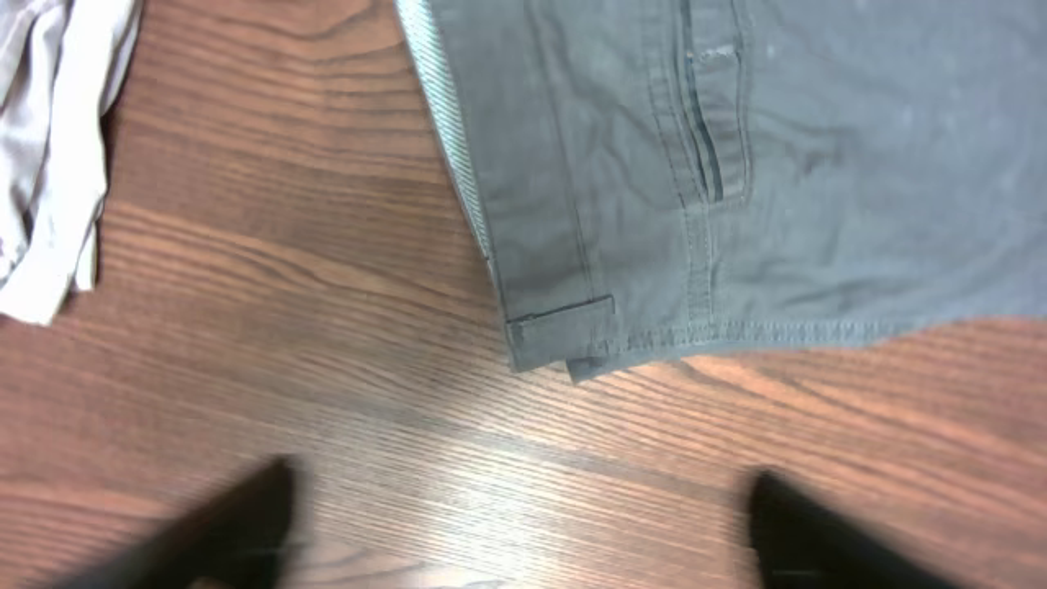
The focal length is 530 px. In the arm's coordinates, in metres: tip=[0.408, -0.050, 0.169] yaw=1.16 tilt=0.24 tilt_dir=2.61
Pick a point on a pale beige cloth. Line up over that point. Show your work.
Pale beige cloth: at (67, 40)
Going straight down, the gripper lands at: (513, 286)
Offset right in the picture ≈ -0.190 m
Offset up in the picture ≈ 0.110 m
Picture right, in the arm's axes = (cos(yaw), sin(yaw)) = (cos(1.16), sin(1.16)) = (0.399, 0.917)
Picture up, in the arm's axes = (-sin(yaw), cos(yaw)) = (-0.917, 0.399)
Move = offset right × picture right + offset up × picture up = -0.190 × (0.399, 0.917) + 0.110 × (-0.917, 0.399) = (-0.177, -0.130) m
Goal = tip + move = (0.408, -0.050) + (-0.177, -0.130) = (0.231, -0.180) m
Length of the move = √((-0.177)² + (-0.130)²) = 0.220 m
Already lined up (within 0.02 m)? 0.220 ≥ 0.02, so no
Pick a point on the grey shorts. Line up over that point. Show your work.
Grey shorts: at (746, 166)
Going straight down, the gripper lands at: (513, 286)
Offset right in the picture ≈ 0.113 m
Offset up in the picture ≈ 0.060 m
Picture right, in the arm's axes = (cos(yaw), sin(yaw)) = (cos(1.16), sin(1.16)) = (0.399, 0.917)
Picture up, in the arm's axes = (-sin(yaw), cos(yaw)) = (-0.917, 0.399)
Move = offset right × picture right + offset up × picture up = 0.113 × (0.399, 0.917) + 0.060 × (-0.917, 0.399) = (-0.010, 0.128) m
Goal = tip + move = (0.408, -0.050) + (-0.010, 0.128) = (0.398, 0.078) m
Length of the move = √((-0.010)² + 0.128²) = 0.128 m
Already lined up (within 0.02 m)? 0.128 ≥ 0.02, so no
